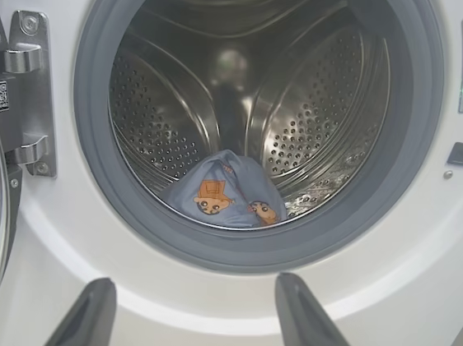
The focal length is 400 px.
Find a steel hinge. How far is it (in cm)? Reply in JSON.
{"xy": [14, 68], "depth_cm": 28.9}
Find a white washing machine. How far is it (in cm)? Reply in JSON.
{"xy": [427, 117], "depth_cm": 34.6}
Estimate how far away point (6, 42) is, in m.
0.272
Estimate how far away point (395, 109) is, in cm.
36.3
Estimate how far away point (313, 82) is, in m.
0.643
